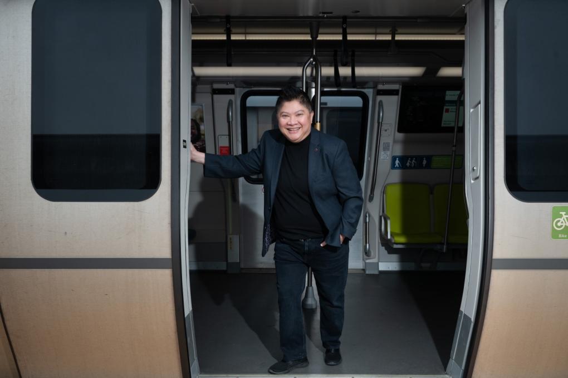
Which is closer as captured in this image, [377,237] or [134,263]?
[134,263]

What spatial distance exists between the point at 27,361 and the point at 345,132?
3.96 meters

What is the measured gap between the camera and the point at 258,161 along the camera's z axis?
3287 mm

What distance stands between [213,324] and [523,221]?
248cm

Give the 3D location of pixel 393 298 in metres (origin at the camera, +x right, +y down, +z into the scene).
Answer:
(1.05, 1.05, 4.91)

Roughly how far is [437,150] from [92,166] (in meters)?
4.23

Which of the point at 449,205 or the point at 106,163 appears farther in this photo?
the point at 449,205

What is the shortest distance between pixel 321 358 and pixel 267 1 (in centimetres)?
232

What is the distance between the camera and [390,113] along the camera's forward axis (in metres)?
5.76

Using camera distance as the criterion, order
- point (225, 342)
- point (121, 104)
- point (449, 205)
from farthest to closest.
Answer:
point (449, 205), point (225, 342), point (121, 104)

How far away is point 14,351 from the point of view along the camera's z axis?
2938 mm

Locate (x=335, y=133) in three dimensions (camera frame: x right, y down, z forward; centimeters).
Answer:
(58, -63, 582)

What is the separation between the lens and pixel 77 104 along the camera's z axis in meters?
2.78

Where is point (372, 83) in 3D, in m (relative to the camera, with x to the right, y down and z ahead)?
(0.96, -1.14, 5.55)

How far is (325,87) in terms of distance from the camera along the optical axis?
5.64 meters

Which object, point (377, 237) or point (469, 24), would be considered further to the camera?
point (377, 237)

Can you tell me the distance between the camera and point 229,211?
5.93 meters

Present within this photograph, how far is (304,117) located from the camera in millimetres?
2965

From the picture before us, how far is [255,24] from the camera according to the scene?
4.57 meters

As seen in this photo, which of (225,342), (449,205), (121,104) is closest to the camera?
(121,104)

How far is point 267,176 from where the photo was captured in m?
3.13

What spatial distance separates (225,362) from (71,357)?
3.18ft

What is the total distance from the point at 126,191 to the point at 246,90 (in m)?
3.18
